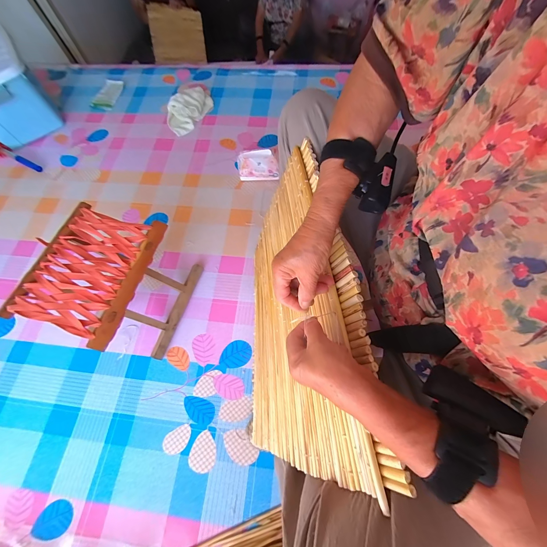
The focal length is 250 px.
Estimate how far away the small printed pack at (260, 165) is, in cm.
87.4
